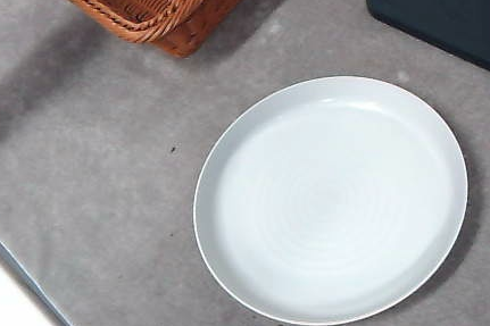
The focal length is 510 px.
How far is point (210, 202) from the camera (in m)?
0.377
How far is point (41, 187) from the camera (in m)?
0.447
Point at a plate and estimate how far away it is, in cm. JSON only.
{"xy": [221, 257], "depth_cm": 35.6}
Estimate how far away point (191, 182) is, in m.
0.403
